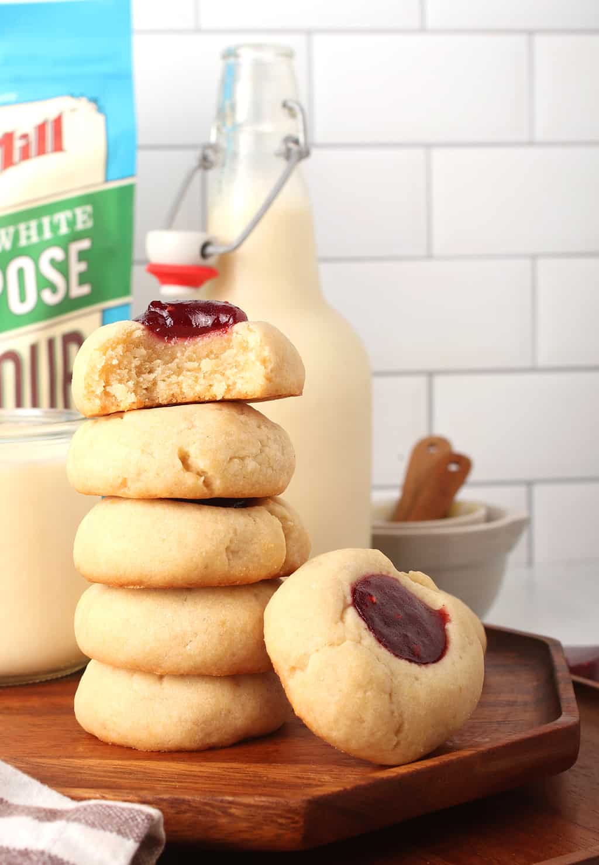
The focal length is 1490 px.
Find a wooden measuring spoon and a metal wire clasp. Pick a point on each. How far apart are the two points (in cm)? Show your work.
Wooden measuring spoon: pixel (418, 470), depth: about 54.9 cm
Metal wire clasp: pixel (209, 160), depth: about 50.6 cm
Offset in the image plane: about 13.0 cm
Depth offset = 54.9 - 50.6 = 4.3 cm
Distance = sqrt(offset in the image plane^2 + depth offset^2) = sqrt(13.0^2 + 4.3^2) = 13.7 cm
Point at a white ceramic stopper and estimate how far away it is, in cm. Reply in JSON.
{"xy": [177, 247], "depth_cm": 46.5}
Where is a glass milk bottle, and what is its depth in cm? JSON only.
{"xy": [292, 298], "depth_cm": 47.0}
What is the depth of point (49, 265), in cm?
52.5
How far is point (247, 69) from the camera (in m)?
0.490
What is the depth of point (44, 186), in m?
0.521
